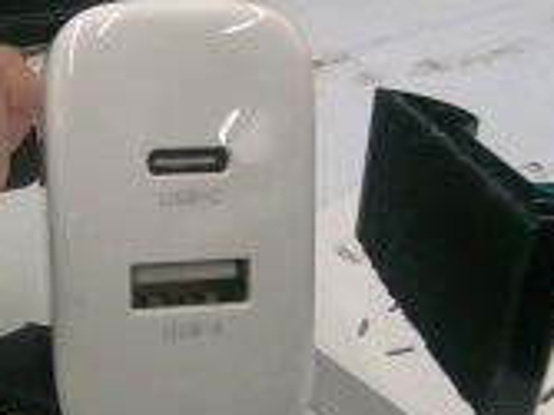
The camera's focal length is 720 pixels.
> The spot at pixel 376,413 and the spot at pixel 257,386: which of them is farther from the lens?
the spot at pixel 376,413
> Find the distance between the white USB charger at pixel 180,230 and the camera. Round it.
3 in
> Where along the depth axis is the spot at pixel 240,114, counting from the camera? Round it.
3 in
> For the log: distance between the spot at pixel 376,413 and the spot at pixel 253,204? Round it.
6 in
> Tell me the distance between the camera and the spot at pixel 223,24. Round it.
3 in
